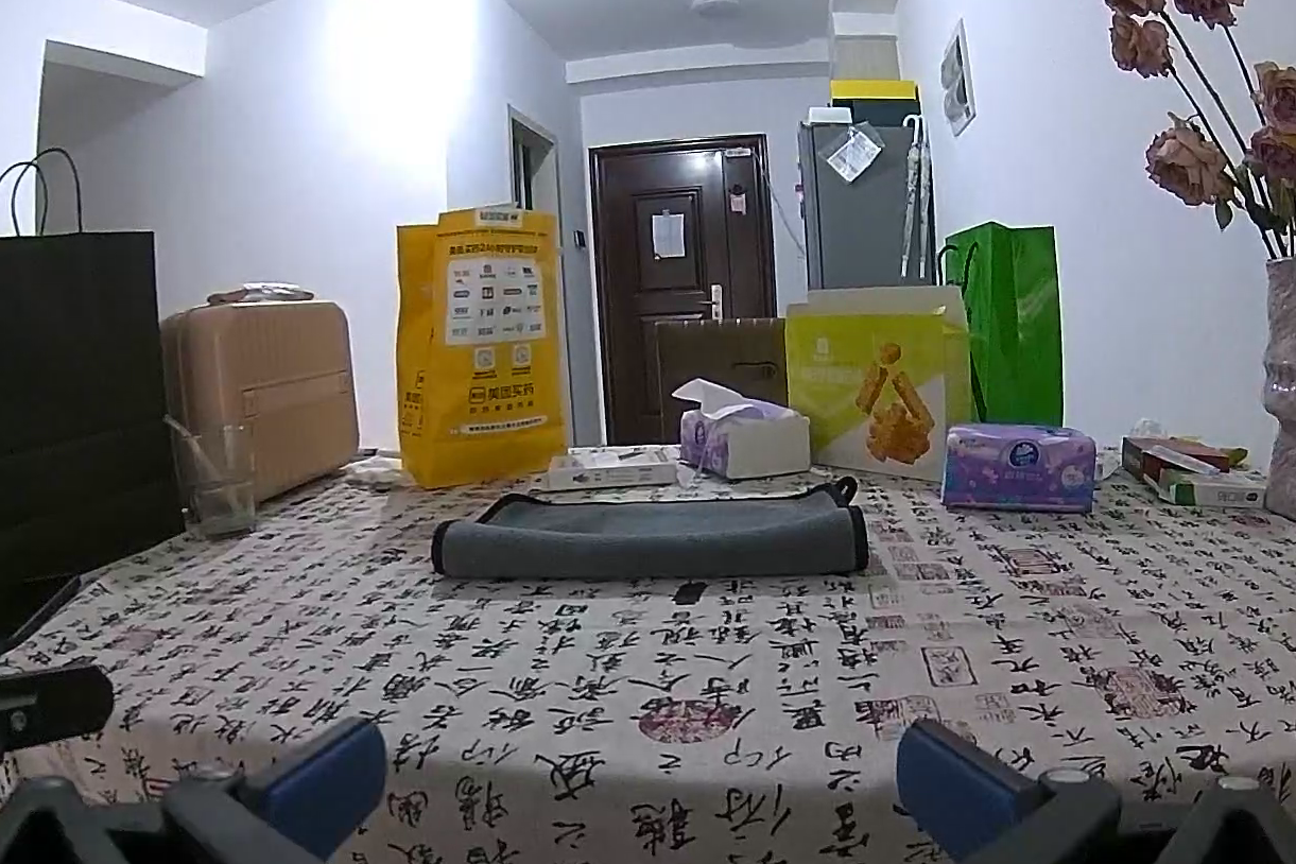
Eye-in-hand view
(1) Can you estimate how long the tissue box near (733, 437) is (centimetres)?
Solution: 14.9 cm
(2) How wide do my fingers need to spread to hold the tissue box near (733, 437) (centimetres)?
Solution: 8.5 cm
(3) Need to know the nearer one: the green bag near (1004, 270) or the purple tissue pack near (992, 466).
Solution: The purple tissue pack
